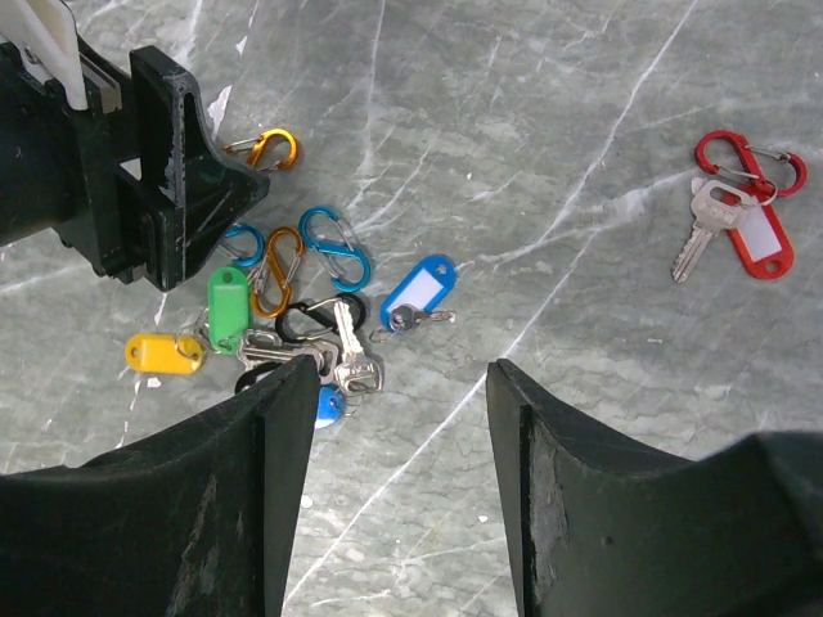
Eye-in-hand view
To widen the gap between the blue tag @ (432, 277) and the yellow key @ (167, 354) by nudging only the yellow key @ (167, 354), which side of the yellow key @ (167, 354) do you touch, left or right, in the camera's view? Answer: right
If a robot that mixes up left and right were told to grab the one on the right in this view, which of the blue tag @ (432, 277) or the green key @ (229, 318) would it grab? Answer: the green key
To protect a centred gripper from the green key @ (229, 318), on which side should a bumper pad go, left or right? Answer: left
